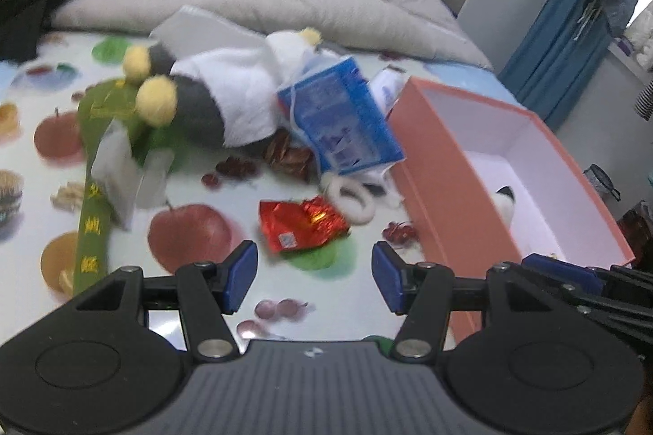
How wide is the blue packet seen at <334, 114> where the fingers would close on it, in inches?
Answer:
3.6 in
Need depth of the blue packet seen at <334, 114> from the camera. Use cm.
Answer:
36.9 cm
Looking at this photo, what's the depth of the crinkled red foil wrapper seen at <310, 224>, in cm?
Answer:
35.6 cm
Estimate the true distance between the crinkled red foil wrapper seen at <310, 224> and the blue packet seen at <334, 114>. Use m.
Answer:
0.123 m
